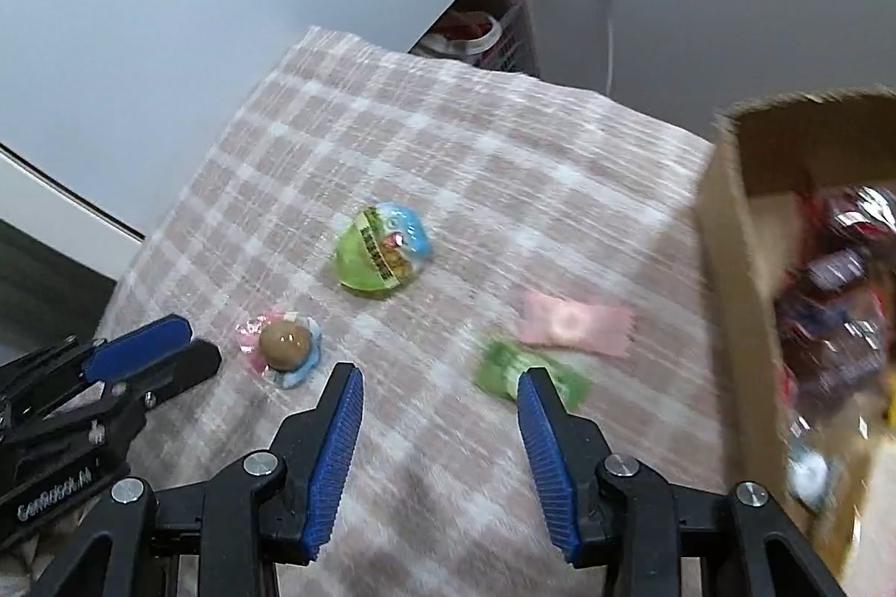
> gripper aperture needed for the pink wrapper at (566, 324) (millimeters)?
20 millimetres
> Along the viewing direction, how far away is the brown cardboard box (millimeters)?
153 millimetres
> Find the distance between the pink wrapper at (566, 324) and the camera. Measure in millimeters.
189 millimetres
